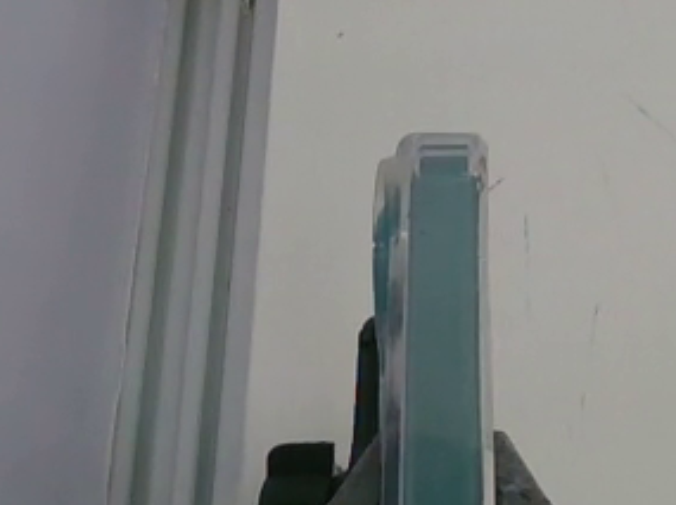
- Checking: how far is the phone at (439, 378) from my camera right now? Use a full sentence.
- The picture puts the phone at (439, 378) at a depth of 10.3 cm.
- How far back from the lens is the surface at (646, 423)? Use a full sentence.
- Along the camera's viewing axis, the surface at (646, 423) is 35.6 cm out.
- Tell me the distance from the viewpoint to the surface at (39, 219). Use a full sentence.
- The camera sees the surface at (39, 219) at a depth of 40.5 cm.
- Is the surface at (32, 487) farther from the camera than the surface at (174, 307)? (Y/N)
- N.
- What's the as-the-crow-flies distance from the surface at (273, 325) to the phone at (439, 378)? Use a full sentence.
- The vector from the surface at (273, 325) to the phone at (439, 378) has a length of 30.6 cm.
